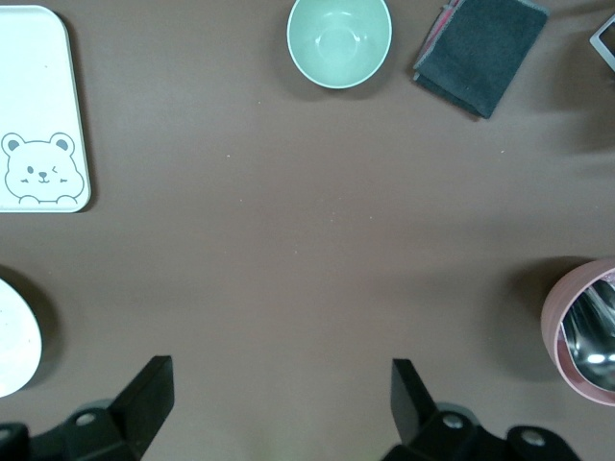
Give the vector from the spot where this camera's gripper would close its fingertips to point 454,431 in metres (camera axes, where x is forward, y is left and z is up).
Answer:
(-0.064, -0.050, 0.006)

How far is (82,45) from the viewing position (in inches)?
19.24

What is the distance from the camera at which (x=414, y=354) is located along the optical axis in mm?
570

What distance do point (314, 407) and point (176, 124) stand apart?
1.577 ft

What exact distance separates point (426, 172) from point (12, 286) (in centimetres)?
64.7

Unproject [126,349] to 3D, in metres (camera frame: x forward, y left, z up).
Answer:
(0.589, 0.293, -0.187)

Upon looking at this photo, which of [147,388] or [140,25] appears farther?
[140,25]

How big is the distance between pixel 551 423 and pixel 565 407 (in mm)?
34

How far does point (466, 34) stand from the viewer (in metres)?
0.448

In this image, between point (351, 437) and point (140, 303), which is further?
point (351, 437)

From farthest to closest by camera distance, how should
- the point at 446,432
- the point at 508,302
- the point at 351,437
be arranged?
the point at 351,437 → the point at 508,302 → the point at 446,432

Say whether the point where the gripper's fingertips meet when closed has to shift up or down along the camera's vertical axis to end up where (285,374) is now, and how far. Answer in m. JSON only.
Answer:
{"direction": "down", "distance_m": 0.165}

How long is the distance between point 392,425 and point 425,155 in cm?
43.1

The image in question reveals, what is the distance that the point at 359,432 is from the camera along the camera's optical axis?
1.988 ft

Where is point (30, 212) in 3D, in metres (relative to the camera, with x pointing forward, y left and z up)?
(0.544, 0.413, 0.028)

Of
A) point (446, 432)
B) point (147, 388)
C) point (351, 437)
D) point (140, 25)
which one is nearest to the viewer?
point (446, 432)

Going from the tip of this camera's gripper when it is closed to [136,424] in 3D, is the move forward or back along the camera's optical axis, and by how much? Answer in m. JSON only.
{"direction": "back", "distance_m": 0.046}

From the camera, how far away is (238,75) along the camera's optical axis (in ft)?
1.603

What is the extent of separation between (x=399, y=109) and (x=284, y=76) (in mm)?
157

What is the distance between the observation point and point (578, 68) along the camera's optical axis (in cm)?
47.0

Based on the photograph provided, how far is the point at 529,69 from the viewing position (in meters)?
0.472

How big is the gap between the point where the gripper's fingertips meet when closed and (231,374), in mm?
473

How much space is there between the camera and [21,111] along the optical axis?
509 millimetres

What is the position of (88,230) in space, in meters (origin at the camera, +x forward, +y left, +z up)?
(0.547, 0.327, 0.003)

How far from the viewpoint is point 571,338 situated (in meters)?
0.486

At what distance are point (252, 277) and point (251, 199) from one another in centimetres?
11.6

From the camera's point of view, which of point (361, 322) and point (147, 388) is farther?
point (361, 322)
